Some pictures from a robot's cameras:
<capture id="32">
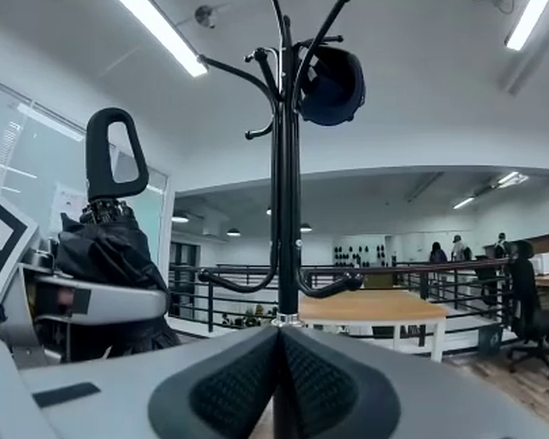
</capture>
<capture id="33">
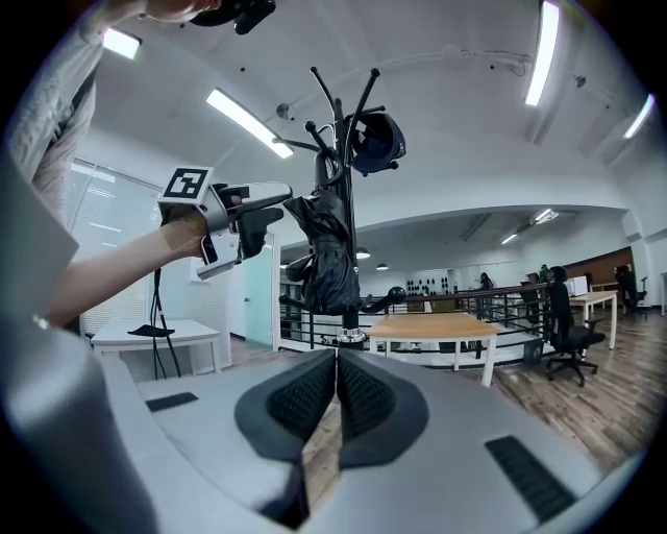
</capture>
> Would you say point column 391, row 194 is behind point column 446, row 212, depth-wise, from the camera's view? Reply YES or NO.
YES
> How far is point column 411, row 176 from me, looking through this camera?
2.28 metres
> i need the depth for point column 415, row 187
2.26 metres
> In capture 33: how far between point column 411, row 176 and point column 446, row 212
0.84 metres
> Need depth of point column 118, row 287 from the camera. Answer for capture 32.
0.14 metres
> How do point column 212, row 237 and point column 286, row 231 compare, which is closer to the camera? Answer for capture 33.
point column 212, row 237
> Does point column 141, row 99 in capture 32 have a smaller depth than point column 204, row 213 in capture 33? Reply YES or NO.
NO
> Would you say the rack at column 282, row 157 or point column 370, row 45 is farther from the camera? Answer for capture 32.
point column 370, row 45
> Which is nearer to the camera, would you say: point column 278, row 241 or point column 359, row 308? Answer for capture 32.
point column 278, row 241
